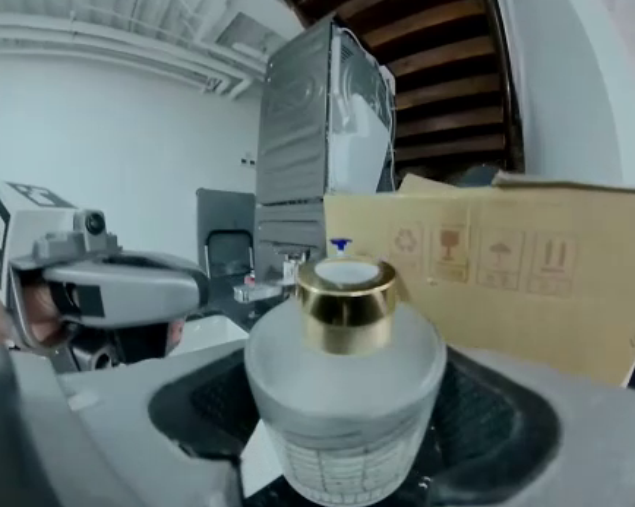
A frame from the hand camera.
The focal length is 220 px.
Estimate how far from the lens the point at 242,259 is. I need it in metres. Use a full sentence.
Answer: From the viewpoint of this photo, the point at 242,259 is 2.40 m away.
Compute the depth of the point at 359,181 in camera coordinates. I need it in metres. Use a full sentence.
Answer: Relative to the camera, the point at 359,181 sits at a depth of 0.81 m.
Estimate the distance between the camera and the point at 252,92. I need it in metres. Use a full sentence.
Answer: The point at 252,92 lies at roughly 2.38 m from the camera.
